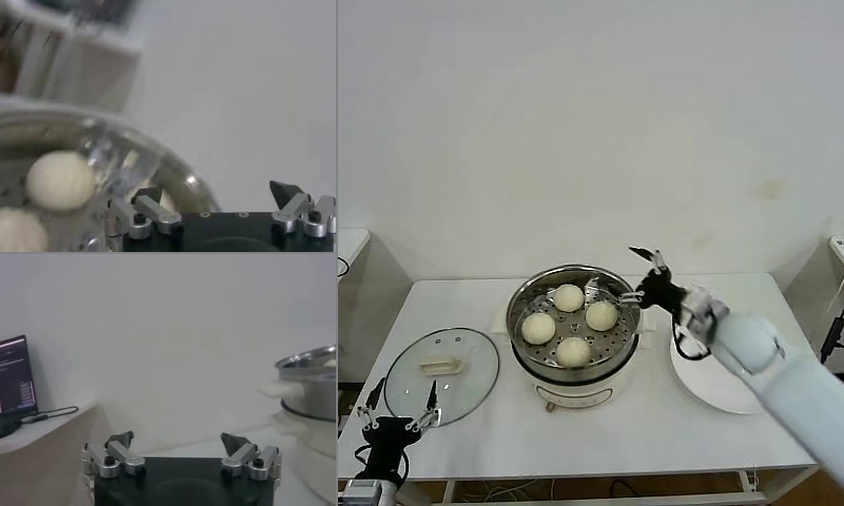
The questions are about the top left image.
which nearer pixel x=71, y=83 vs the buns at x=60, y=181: buns at x=60, y=181
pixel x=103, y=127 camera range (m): 0.395
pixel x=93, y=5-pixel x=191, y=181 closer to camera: pixel x=191, y=181
